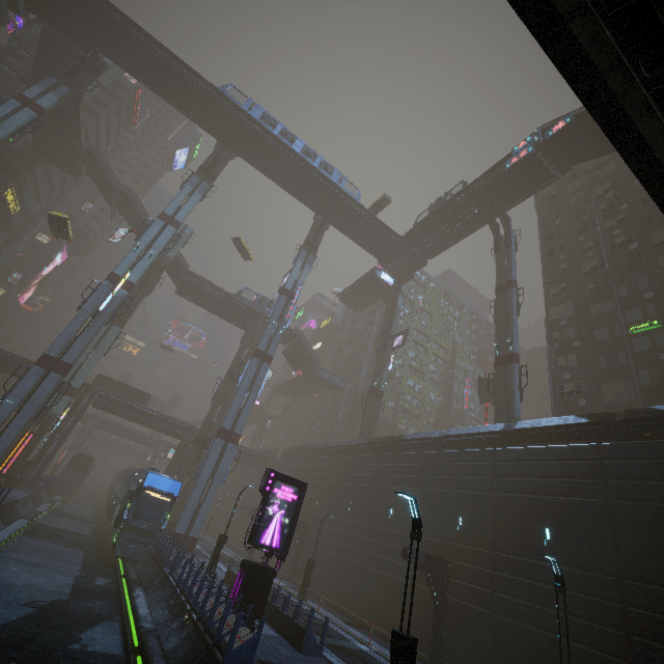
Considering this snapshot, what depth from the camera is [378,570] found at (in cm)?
2514

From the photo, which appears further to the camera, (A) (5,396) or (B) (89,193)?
(B) (89,193)

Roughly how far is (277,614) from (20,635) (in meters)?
9.52

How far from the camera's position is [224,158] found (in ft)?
140

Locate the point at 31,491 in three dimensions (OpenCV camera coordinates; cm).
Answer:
(-3132, 1661, 3462)

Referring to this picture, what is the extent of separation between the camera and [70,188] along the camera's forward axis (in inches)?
2430

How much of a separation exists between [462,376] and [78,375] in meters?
65.7

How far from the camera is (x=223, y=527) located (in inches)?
2137

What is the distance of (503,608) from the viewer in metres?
17.4

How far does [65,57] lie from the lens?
3769cm

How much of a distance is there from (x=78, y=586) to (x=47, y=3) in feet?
171

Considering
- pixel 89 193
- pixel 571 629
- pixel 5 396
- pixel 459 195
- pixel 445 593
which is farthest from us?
pixel 89 193

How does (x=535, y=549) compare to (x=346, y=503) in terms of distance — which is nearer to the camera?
(x=535, y=549)

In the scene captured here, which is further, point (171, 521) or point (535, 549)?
point (171, 521)

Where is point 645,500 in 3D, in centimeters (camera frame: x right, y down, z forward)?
(1424, 765, 1506)

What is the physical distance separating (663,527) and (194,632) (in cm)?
1971

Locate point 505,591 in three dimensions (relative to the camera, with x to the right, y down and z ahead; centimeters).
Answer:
(927, 1386, 1770)

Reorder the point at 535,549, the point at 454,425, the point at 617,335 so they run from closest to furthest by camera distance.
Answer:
the point at 535,549 → the point at 617,335 → the point at 454,425

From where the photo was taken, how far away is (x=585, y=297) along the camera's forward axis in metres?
34.6

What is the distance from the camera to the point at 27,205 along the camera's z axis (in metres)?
50.8

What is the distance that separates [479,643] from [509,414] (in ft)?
50.4

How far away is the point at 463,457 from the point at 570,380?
47.8 feet

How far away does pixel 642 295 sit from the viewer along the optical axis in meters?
28.8
